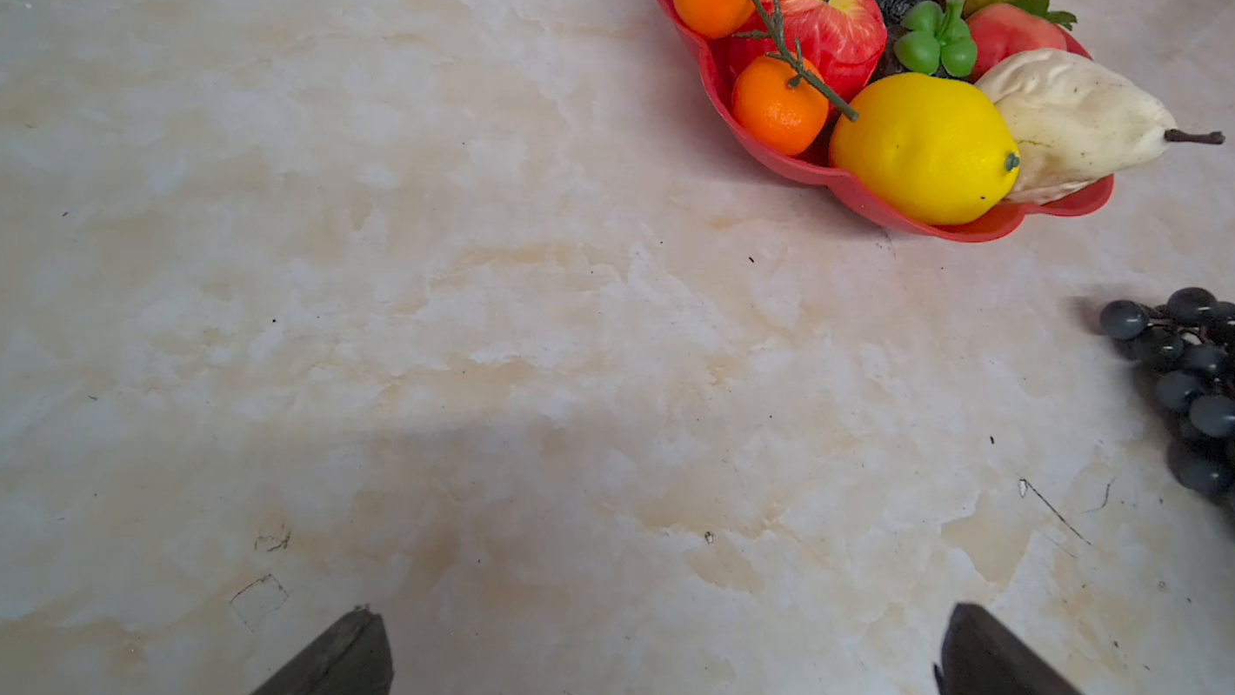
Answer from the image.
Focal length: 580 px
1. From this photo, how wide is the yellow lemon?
I'd estimate 73 millimetres.
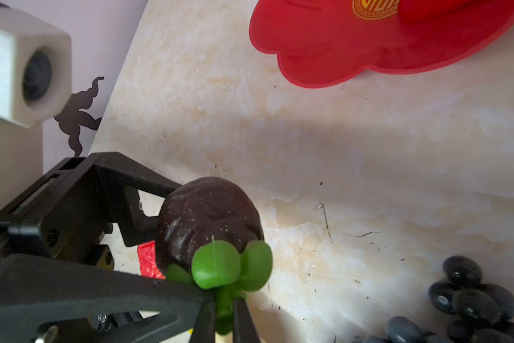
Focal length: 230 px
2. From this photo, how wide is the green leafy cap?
I'd estimate 21 millimetres.
